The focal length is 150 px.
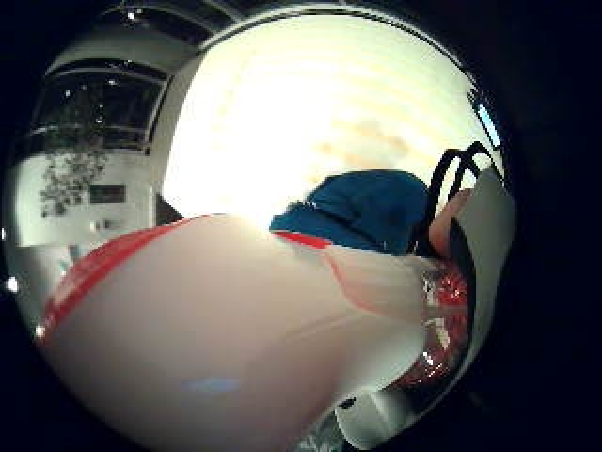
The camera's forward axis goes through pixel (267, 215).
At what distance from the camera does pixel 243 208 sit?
0.393m

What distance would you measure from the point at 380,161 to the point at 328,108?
154 mm

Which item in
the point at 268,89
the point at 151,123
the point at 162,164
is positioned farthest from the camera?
the point at 151,123

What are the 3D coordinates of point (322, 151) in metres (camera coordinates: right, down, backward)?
(0.113, -0.132, -0.271)

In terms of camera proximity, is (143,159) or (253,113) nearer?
(253,113)

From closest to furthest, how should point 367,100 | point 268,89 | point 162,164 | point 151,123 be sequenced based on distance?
point 367,100 → point 268,89 → point 162,164 → point 151,123

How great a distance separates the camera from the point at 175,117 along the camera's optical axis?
57.5 centimetres

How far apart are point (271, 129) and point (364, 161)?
22.1 cm

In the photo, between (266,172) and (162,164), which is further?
(162,164)

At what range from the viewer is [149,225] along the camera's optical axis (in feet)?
7.737

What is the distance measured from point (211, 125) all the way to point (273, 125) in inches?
9.97

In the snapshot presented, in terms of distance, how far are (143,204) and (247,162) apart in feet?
9.306

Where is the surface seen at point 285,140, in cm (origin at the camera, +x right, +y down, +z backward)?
(4.1, -17.4, -30.9)

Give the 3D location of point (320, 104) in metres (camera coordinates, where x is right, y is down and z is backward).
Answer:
(0.117, -0.243, -0.255)

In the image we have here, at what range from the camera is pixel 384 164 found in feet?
0.696

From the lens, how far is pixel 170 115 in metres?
0.612

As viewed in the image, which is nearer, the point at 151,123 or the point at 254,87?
the point at 254,87

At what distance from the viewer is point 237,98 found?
36.5cm

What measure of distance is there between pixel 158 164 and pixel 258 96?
71.7 centimetres

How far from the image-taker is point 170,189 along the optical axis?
24.78 inches

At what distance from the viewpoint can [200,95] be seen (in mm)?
460

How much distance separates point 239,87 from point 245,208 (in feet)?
1.275

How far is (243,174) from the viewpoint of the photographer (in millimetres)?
380
